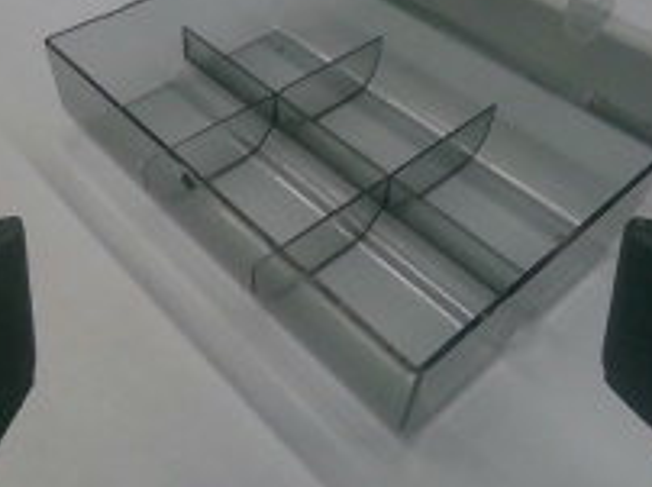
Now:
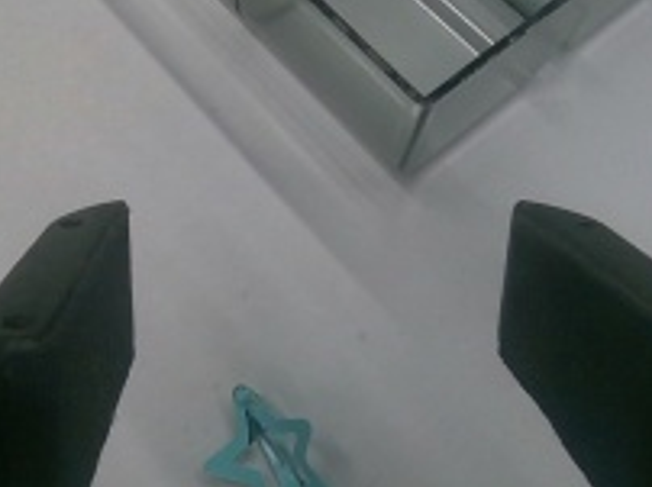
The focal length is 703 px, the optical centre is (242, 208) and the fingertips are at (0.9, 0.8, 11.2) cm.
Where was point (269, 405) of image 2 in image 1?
out of view
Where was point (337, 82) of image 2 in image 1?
[341, 352]
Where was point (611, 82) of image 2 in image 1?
[575, 343]
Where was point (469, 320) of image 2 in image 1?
out of view
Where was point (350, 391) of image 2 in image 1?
out of view
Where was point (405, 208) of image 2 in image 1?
[408, 463]
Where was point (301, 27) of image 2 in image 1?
[306, 305]
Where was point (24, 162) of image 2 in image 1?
[61, 428]
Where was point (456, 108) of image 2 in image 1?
[446, 373]
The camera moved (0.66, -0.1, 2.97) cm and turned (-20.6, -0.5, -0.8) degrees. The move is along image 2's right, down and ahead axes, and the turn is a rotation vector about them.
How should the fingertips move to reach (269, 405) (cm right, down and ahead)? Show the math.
Match in image 1: out of view, so can't triangulate
Depth by eye ≈ 15.6 cm
Right of the camera = (x - centre x) × depth / focal length = (269 - 242) × 15.6 / 703 = 0.6 cm
Down from the camera = (y - centre y) × depth / focal length = (405 - 208) × 15.6 / 703 = 4.4 cm
Offset = (right, down, depth) - fingertips = (0.6, 4.4, 15.6) - (0.9, 0.8, 11.2) = (-0.3, 3.6, 4.4) cm
Between the fingers? no
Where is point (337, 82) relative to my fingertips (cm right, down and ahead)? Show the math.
Match in image 1: (341, 352)
Lens distortion: small
Corrected for the turn = (341, 352) rotated by (20.6, 0.5, 0.8) degrees = (346, 98)
Shift in y = 98 - 82 = 16 px
Pixels from centre = 98 - 208 = -110 px
Depth = (focal length × move down - pixels from centre × move ahead) / shift = (703 × (-0.1) - (-110) × 2.97) / 16 = (-70.3 - (-326.7)) / 16 = 256.4 / 16 = 16.0 cm
Right of the camera = (x - centre x) × depth / focal length = (337 - 242) × 16.0 / 703 = 2.2 cm
Down from the camera = (y - centre y) × depth / focal length = (82 - 208) × 16.0 / 703 = -2.9 cm
Offset = (right, down, depth) - fingertips = (2.2, -2.9, 16.0) - (0.9, 0.8, 11.2) = (1.3, -3.7, 4.8) cm
Between the fingers? no
